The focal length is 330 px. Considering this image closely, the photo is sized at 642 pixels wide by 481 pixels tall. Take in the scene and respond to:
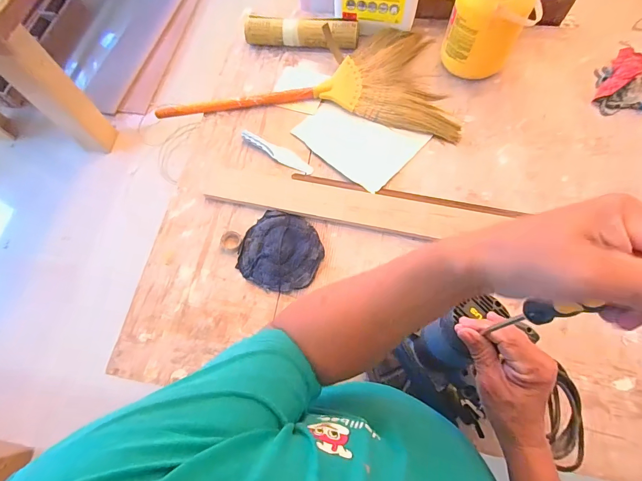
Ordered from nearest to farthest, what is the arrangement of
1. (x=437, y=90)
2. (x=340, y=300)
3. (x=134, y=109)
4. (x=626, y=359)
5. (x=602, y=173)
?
(x=340, y=300) < (x=626, y=359) < (x=602, y=173) < (x=437, y=90) < (x=134, y=109)

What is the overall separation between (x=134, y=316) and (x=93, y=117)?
1.597 m

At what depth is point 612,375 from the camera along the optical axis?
59.0 centimetres

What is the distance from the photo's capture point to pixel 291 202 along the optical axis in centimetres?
75.6

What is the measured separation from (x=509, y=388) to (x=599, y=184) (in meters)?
0.630

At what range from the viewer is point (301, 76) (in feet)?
2.933

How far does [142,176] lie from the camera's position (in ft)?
5.920

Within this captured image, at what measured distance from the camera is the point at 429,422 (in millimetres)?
352

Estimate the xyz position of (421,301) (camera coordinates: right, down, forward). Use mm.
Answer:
(87, 52, 288)

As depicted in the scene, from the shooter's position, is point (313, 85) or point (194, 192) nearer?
point (194, 192)

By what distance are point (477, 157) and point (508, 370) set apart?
561 mm

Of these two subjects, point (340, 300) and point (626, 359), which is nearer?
point (340, 300)

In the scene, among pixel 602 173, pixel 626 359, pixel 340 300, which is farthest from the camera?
pixel 602 173

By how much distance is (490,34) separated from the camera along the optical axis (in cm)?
74.2

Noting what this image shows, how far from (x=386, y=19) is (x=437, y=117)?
0.316m

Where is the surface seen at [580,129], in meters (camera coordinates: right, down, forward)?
(0.622, -0.267, 0.800)

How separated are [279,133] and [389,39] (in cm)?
39.6

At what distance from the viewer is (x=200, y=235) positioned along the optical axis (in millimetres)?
734

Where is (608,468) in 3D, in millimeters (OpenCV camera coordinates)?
(461, 366, 535)

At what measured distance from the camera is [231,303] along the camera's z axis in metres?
0.676

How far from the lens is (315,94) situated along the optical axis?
0.843 metres

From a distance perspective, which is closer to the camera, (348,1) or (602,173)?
(602,173)

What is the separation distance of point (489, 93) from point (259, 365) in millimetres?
899
